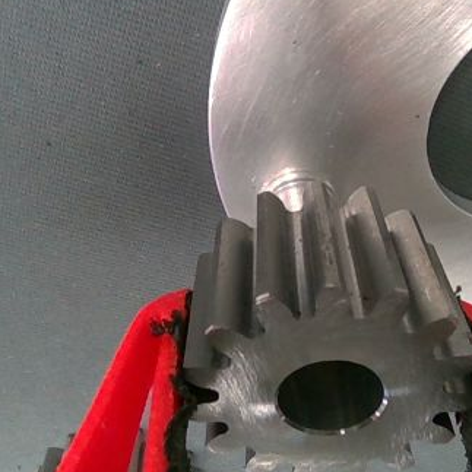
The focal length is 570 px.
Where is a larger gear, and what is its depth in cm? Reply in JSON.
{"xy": [335, 352], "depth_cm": 7.5}
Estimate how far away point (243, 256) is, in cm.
8.5
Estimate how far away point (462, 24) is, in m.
0.105
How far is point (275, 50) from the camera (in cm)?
10.5
